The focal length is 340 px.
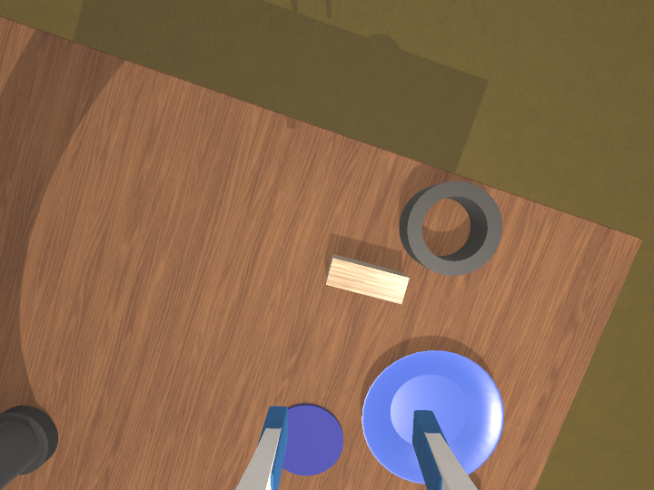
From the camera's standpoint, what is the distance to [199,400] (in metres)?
0.47

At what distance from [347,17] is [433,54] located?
0.959 ft

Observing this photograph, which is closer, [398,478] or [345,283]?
[345,283]

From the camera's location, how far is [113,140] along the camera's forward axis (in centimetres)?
43.8

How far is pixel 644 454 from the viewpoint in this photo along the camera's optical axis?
118.8cm

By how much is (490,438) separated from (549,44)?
3.840ft

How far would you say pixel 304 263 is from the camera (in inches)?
17.77

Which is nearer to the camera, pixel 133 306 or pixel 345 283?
pixel 345 283

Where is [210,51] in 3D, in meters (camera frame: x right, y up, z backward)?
(-0.367, 0.609, -1.073)

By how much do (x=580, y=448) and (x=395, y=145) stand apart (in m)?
1.23

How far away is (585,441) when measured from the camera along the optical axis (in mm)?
1186

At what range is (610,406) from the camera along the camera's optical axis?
3.847ft

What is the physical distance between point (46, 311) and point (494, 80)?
125.1 centimetres

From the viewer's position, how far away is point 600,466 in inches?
47.02

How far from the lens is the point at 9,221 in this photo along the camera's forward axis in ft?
1.48

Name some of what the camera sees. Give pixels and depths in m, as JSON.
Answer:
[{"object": "coaster", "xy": [312, 440], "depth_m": 0.471}, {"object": "plate", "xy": [439, 391], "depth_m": 0.462}, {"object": "block", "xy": [367, 279], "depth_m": 0.411}]

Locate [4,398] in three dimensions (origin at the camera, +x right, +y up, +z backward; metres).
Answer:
(-0.447, -0.213, -0.473)

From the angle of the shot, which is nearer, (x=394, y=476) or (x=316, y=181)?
(x=316, y=181)
